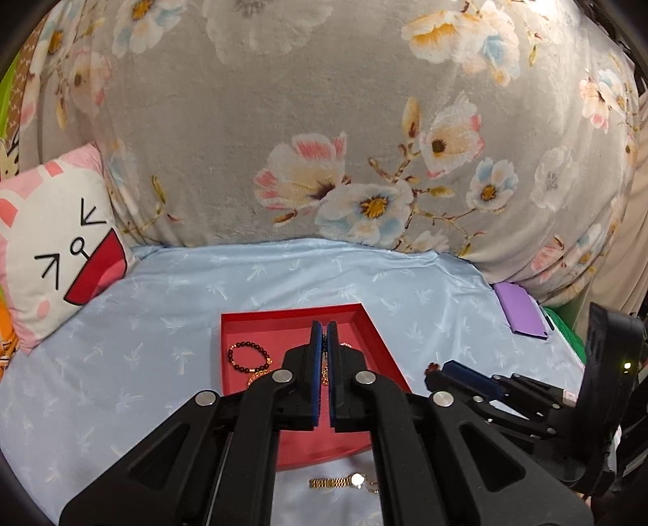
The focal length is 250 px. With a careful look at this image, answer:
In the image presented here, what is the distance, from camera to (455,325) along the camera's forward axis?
48.2cm

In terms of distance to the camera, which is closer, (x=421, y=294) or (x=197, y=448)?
(x=197, y=448)

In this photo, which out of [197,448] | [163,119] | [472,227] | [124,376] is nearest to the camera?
[197,448]

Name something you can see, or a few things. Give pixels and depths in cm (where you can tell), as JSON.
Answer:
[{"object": "grey floral blanket", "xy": [324, 121], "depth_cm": 39.3}, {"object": "gold watch", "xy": [336, 482]}, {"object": "black bead bracelet", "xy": [247, 356]}, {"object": "cartoon-face pillow", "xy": [61, 243]}, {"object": "red tray", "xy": [292, 318], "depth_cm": 40.6}]

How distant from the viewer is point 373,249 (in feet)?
2.064

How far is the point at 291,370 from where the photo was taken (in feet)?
0.264

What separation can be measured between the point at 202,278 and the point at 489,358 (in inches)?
24.53

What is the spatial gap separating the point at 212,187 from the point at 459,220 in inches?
23.41

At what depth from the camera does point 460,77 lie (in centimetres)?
32.4

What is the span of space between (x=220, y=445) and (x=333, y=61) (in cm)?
46.8

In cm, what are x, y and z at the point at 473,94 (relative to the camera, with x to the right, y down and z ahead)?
(30.0, -33.8, 34.8)

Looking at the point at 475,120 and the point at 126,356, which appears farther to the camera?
the point at 475,120

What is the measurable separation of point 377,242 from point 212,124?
18.31 inches

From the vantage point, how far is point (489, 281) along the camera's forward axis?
65.0 centimetres

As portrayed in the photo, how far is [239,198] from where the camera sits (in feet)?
1.596

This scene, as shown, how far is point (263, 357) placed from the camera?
0.360 meters

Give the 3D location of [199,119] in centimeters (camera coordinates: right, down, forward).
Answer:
(-22.3, -25.7, 35.2)

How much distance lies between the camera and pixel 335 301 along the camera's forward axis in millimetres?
478
